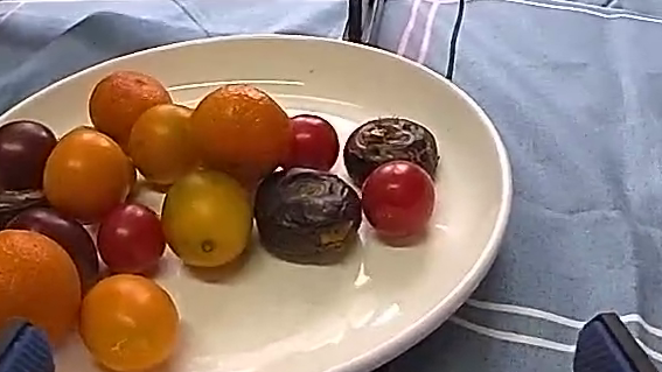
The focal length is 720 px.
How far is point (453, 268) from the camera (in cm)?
25.6
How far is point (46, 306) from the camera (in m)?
0.219
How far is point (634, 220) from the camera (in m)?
0.307
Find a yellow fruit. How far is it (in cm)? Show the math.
Pixel: (208, 219)
Edge pixels: (207, 167), (207, 273)
Span in pixels = 273 - 167 = 106 px
Physical span ≈ 4.2 cm
Depth = focal length × physical span / span in pixels = 720 × 4.2 / 106 = 28.5 cm
